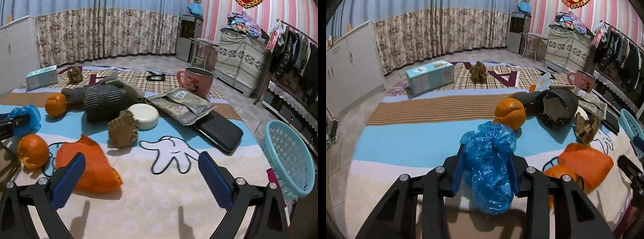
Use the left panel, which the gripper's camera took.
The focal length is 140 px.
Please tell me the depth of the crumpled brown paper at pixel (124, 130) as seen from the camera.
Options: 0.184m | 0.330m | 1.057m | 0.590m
0.184m
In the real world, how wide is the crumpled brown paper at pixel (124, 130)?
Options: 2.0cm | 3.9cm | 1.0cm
3.9cm
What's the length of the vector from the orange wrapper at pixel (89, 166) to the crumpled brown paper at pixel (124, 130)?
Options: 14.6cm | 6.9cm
6.9cm
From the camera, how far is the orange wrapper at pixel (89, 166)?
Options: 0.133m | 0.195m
0.133m
